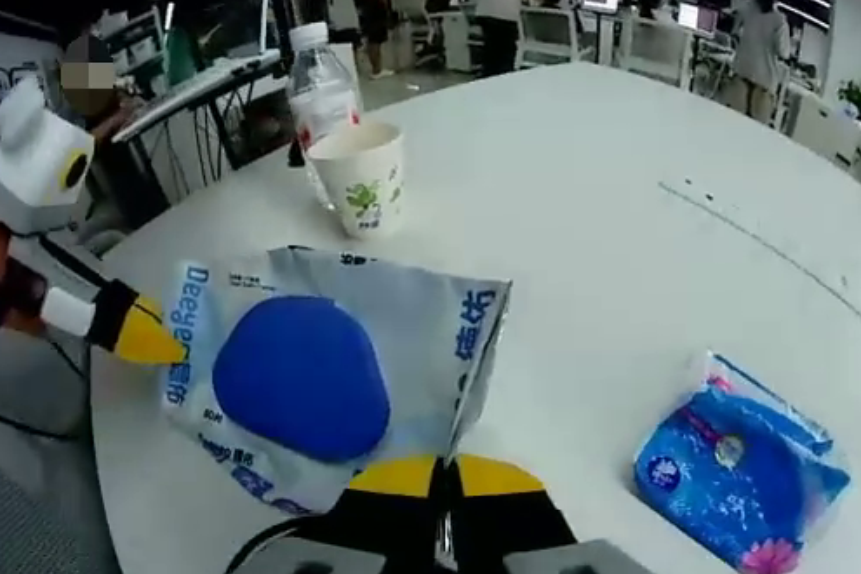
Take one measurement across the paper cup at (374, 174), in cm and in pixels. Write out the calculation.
Physical size ≈ 6.5 cm
Edge pixels: (329, 198), (403, 160)
Apparent size = sqrt((403 - 329)^2 + (198 - 160)^2) = 83 px
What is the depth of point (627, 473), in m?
0.148
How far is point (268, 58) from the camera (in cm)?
40.3
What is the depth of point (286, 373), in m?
0.166
